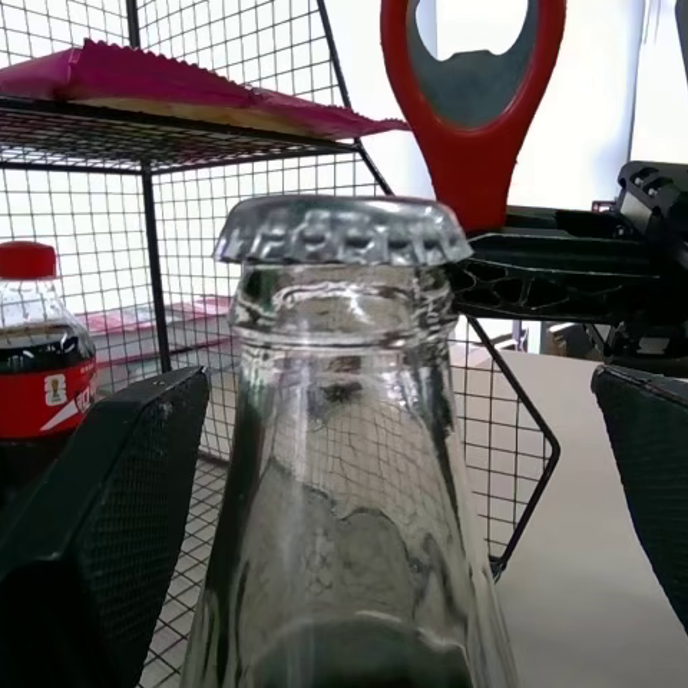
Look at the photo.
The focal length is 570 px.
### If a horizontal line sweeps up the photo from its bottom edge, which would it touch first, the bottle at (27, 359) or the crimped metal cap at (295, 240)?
the bottle

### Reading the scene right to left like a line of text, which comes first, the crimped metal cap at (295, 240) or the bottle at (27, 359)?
the crimped metal cap

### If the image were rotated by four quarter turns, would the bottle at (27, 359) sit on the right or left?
left

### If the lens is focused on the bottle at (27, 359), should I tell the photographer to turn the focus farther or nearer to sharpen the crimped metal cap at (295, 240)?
nearer

